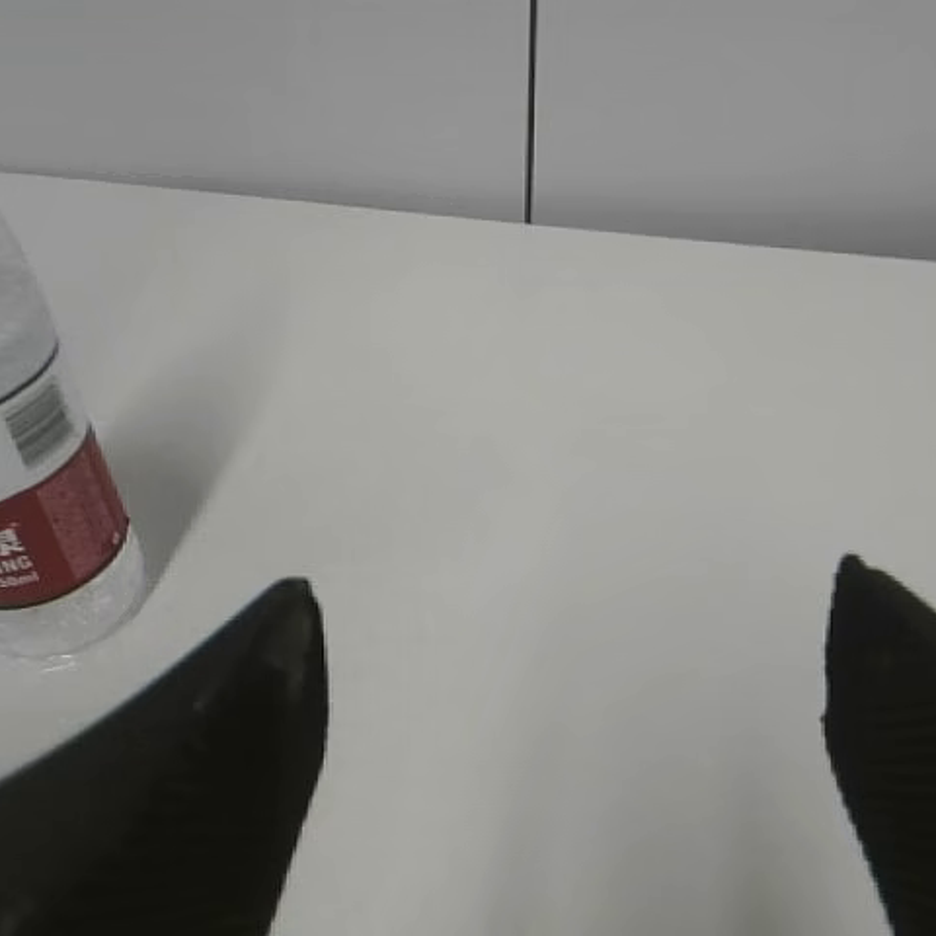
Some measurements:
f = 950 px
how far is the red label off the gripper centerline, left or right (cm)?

18.1 left

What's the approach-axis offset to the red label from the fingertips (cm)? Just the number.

18.4

